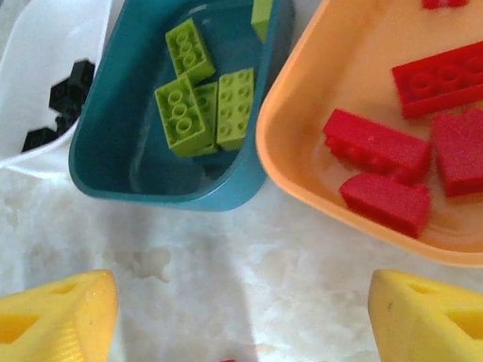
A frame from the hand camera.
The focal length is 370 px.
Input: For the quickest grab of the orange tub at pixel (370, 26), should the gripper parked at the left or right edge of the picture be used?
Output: Right
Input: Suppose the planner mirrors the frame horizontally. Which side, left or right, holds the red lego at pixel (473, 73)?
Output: Left
